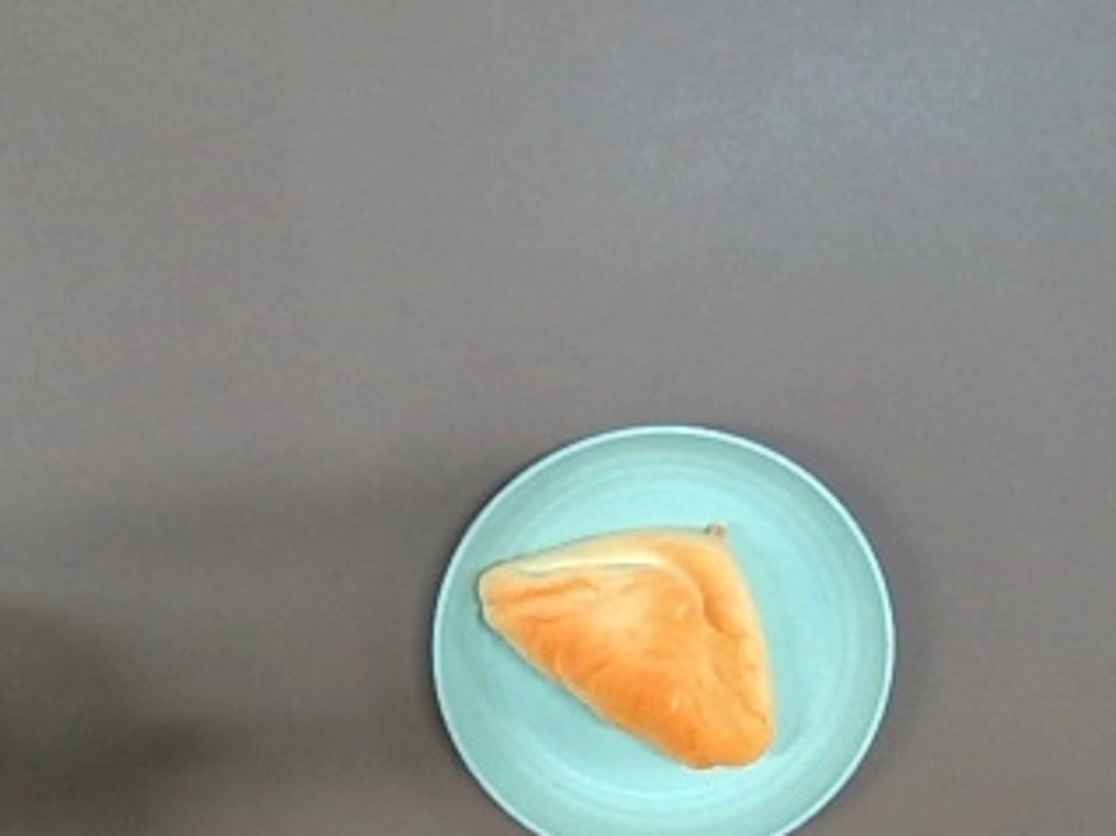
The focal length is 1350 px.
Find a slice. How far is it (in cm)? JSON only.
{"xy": [641, 624], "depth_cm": 56.1}
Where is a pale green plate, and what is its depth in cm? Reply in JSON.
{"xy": [578, 781], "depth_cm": 60.8}
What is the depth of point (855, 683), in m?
0.596
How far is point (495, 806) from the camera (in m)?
0.623
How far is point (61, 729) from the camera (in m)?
0.615
